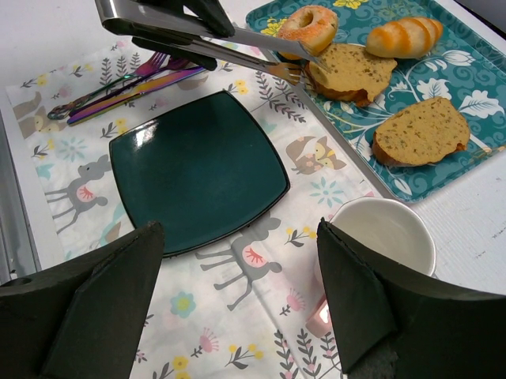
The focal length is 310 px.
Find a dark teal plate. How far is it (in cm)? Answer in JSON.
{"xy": [198, 166], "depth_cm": 37.4}
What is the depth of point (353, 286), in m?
0.10
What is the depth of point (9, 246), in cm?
36.9
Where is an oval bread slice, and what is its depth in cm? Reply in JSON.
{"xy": [423, 130], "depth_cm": 36.6}
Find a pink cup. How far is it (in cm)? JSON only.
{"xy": [387, 233], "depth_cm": 24.8}
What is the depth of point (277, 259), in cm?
33.9
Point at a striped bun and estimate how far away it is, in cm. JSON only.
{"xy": [403, 35], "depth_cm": 39.2}
